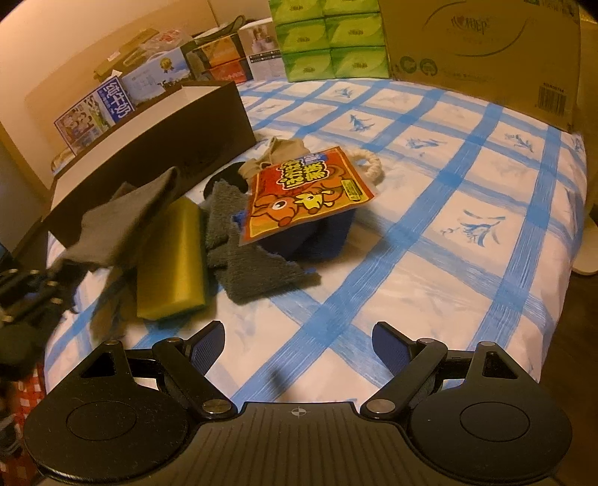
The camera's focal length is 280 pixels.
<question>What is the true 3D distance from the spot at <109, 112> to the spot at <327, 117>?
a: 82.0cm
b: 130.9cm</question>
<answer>a</answer>
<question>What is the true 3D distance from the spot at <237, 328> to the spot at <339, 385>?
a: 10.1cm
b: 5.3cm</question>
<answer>a</answer>
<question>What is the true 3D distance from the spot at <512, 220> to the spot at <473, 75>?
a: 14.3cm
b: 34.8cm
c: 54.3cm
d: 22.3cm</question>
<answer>b</answer>
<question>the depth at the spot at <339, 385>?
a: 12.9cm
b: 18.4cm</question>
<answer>b</answer>
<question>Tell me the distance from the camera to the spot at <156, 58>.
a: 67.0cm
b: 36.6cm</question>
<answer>a</answer>
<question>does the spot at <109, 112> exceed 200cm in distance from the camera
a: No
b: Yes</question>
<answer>a</answer>
